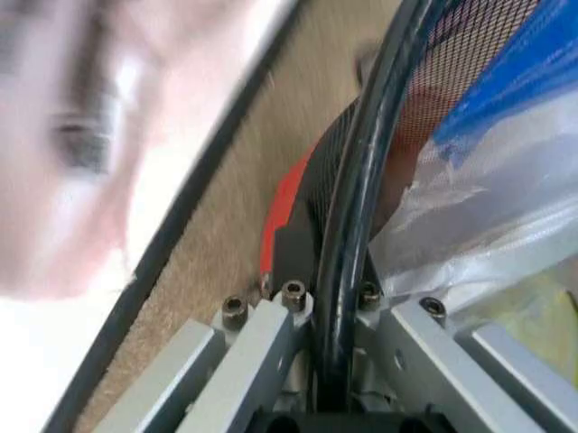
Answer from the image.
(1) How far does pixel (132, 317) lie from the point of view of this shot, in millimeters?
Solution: 378 mm
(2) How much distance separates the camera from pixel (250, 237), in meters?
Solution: 0.420 m
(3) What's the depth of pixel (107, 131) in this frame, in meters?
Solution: 0.184 m
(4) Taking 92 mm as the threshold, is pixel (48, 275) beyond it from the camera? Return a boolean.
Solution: True
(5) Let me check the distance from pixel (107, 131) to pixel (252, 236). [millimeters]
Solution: 253 mm
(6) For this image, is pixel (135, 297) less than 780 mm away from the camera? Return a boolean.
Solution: True
